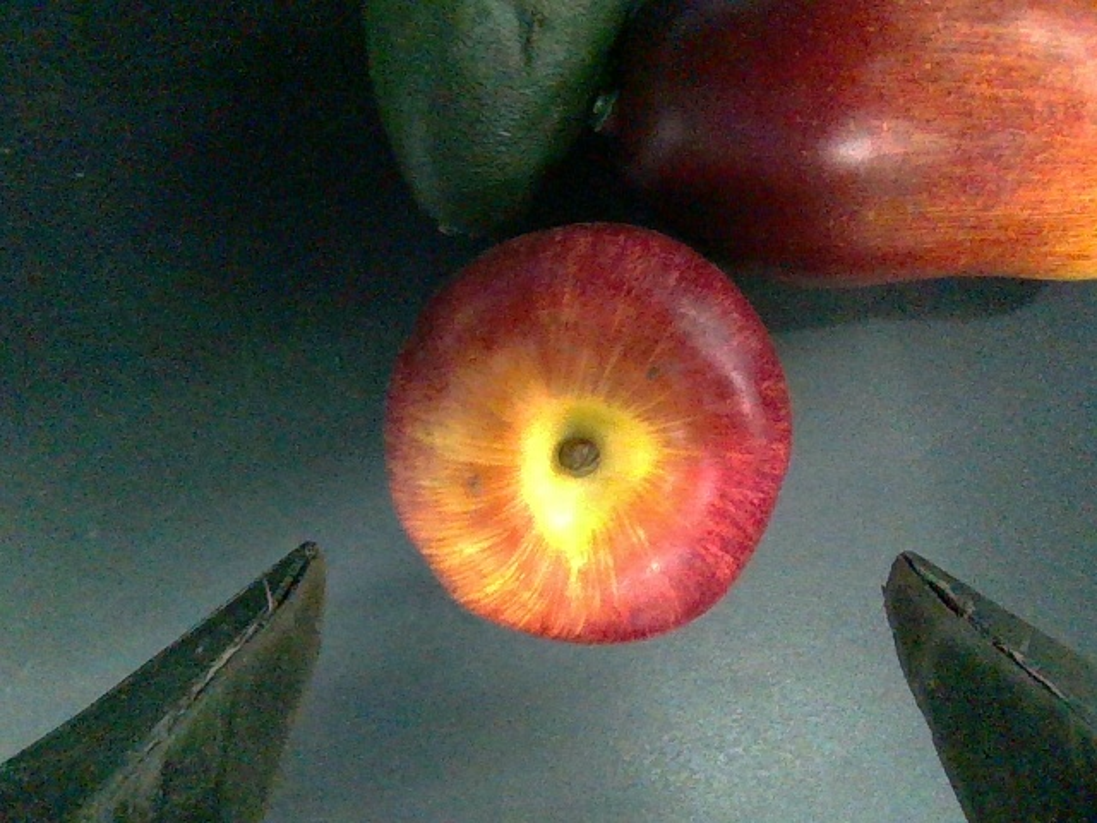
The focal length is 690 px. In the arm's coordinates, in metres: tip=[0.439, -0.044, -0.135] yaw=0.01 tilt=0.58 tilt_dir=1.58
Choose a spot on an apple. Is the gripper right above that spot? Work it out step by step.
Apple: pixel (587, 434)
Where the gripper would land: (596, 561)
Gap right in the image ≈ -0.002 m
Gap up in the image ≈ 0.020 m
Image right, in the arm's axes = (cos(yaw), sin(yaw)) = (cos(0.01), sin(0.01)) = (1.000, 0.010)
Image up, in the arm's axes = (-sin(yaw), cos(yaw)) = (-0.010, 1.000)
Move = gap right × image right + gap up × image up = -0.002 × (1.000, 0.010) + 0.020 × (-0.010, 1.000) = (-0.002, 0.020) m
Target = tip + move = (0.439, -0.044) + (-0.002, 0.020) = (0.437, -0.024) m
Distance to move = √((-0.002)² + 0.020²) = 0.02010 m
Lined up (within 0.02 m)? 0.02010 ≥ 0.02, so no
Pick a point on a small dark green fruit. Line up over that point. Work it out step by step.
Small dark green fruit: pixel (489, 103)
Where the gripper would land: (596, 561)
Gap right in the image ≈ -0.020 m
Gap up in the image ≈ 0.081 m
Image right, in the arm's axes = (cos(yaw), sin(yaw)) = (cos(0.01), sin(0.01)) = (1.000, 0.010)
Image up, in the arm's axes = (-sin(yaw), cos(yaw)) = (-0.010, 1.000)
Move = gap right × image right + gap up × image up = -0.020 × (1.000, 0.010) + 0.081 × (-0.010, 1.000) = (-0.021, 0.081) m
Target = tip + move = (0.439, -0.044) + (-0.021, 0.081) = (0.418, 0.037) m
Distance to move = √((-0.021)² + 0.081²) = 0.084 m
Lined up to begin with (within 0.02 m)? 0.084 ≥ 0.02, so no
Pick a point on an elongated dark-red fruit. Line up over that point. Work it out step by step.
Elongated dark-red fruit: pixel (875, 139)
Where the gripper would land: (596, 561)
Gap right in the image ≈ 0.047 m
Gap up in the image ≈ 0.072 m
Image right, in the arm's axes = (cos(yaw), sin(yaw)) = (cos(0.01), sin(0.01)) = (1.000, 0.010)
Image up, in the arm's axes = (-sin(yaw), cos(yaw)) = (-0.010, 1.000)
Move = gap right × image right + gap up × image up = 0.047 × (1.000, 0.010) + 0.072 × (-0.010, 1.000) = (0.046, 0.072) m
Target = tip + move = (0.439, -0.044) + (0.046, 0.072) = (0.485, 0.028) m
Distance to move = √(0.046² + 0.072²) = 0.085 m
Lined up to begin with (within 0.02 m)? 0.085 ≥ 0.02, so no
